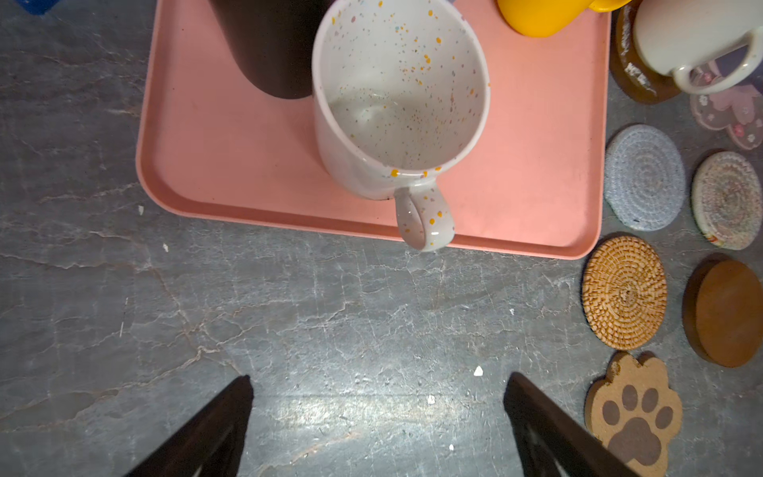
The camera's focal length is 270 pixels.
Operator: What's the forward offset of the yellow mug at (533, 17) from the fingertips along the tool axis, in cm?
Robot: 22.2 centimetres more.
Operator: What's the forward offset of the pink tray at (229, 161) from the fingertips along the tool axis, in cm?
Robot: 14.1 centimetres more.
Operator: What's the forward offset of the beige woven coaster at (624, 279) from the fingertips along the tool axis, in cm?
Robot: 16.0 centimetres more.
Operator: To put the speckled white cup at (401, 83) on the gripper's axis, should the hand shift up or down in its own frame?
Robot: It's up in the gripper's frame.
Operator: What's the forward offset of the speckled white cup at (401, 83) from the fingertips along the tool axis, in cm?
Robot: 15.3 centimetres more.
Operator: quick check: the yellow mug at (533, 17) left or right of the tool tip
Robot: Right, judging by the image.
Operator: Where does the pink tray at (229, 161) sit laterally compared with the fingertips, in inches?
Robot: Around 4.3 inches left.
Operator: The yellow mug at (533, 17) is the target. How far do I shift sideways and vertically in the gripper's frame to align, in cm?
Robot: Go 13.6 centimetres right and 14.1 centimetres up.
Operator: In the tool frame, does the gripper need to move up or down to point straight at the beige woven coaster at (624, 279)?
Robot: Move the gripper down.
